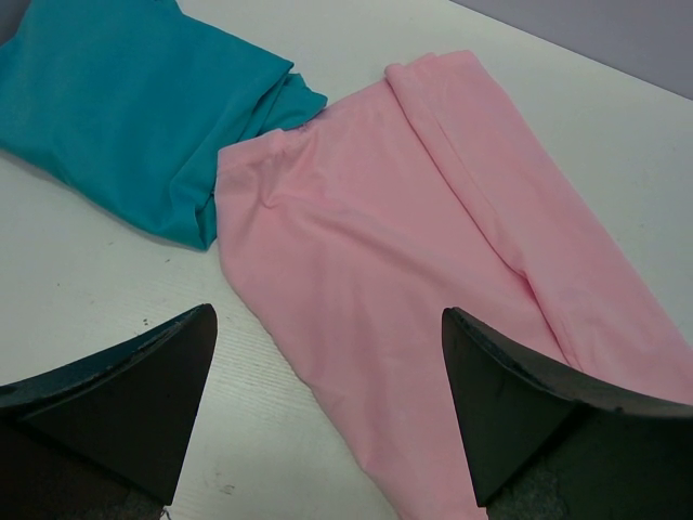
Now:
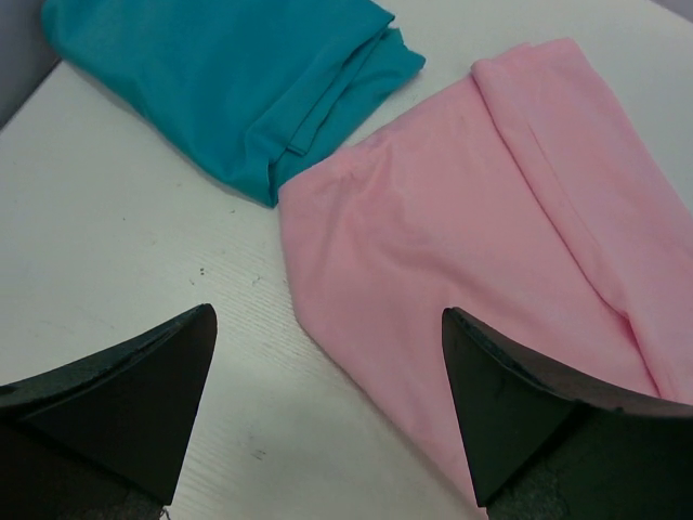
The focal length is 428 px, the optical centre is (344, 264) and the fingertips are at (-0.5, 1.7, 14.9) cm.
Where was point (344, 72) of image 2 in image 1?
[255, 116]
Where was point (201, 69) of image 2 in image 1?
[118, 132]
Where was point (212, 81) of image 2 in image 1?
[130, 141]
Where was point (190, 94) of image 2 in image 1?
[109, 157]
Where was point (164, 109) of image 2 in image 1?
[85, 174]
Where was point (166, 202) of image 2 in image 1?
[99, 261]
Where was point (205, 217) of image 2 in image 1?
[140, 270]
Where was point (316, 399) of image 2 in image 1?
[276, 423]
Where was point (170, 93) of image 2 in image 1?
[90, 158]
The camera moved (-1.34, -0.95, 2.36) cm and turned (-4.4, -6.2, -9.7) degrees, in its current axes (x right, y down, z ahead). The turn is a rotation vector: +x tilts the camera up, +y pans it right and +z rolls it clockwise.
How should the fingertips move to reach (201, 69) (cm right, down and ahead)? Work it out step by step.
Same point in image 1: (118, 132)
Lens distortion: small
With the camera's turn undone = (118, 132) rotated by (4.4, 6.2, 9.7) degrees = (196, 70)
Parallax in x = 196 − 201 = -5 px, too small to triangulate
Depth ≈ 32.5 cm
Right of the camera ≈ -10.9 cm
Down from the camera ≈ -15.0 cm
From the fingertips = (right, down, depth) − fingertips = (-10.9, -15.0, 32.5) − (-0.5, 1.7, 14.9) = (-10.4, -16.7, 17.6) cm
Between the fingers? no
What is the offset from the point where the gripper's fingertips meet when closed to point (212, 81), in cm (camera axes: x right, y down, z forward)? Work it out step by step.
Same point in image 1: (130, 141)
Lens distortion: small
With the camera's turn undone = (130, 141) rotated by (4.4, 6.2, 9.7) degrees = (206, 81)
Parallax in x = 206 − 212 = -6 px, too small to triangulate
Depth ≈ 32.6 cm
Right of the camera ≈ -10.1 cm
Down from the camera ≈ -14.1 cm
From the fingertips = (right, down, depth) − fingertips = (-10.1, -14.1, 32.6) − (-0.5, 1.7, 14.9) = (-9.6, -15.8, 17.7) cm
Between the fingers? no
